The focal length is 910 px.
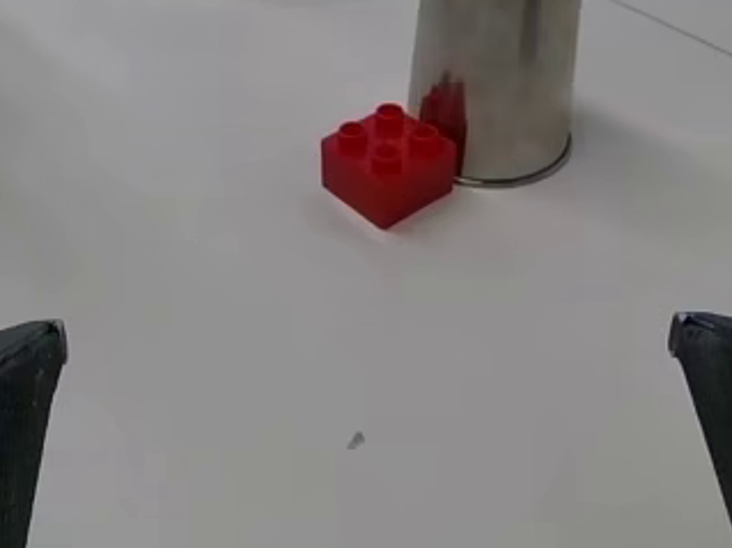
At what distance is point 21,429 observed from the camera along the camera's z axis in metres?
0.09

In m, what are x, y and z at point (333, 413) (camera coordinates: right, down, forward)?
(-0.009, 0.036, 0.239)

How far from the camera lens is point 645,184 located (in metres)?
0.31

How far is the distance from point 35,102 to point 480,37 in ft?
0.57

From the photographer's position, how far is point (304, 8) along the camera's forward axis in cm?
39.9

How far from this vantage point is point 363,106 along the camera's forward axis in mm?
343

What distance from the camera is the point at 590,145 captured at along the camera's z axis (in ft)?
1.07

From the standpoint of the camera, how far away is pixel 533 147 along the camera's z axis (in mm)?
306

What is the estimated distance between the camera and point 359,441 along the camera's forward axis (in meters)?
0.23

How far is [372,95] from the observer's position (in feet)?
1.14

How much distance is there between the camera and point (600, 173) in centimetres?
31.5

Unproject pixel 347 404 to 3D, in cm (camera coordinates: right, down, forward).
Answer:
(-0.6, 3.4, 24.1)

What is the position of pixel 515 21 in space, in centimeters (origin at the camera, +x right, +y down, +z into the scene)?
(4.4, -7.6, 27.9)
